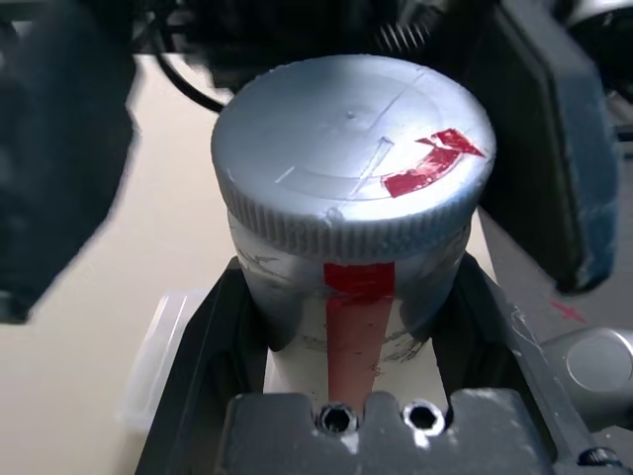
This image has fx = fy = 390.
1. Need to know the nearer one: point (x=333, y=293) or point (x=591, y=161).
Point (x=591, y=161)
2. Give me the range from the camera to point (x=589, y=172).
About 61 millimetres
3. Need depth of the bottle at pixel (x=346, y=168) from the camera.
About 75 millimetres
4. Guess how far point (x=509, y=153) is from the lens.
About 76 millimetres
5. How far back from the lens is point (x=597, y=218)?
About 61 millimetres
6. Length of the straight line joining point (x=600, y=129) and the bottle at pixel (x=346, y=168)?
About 42 millimetres
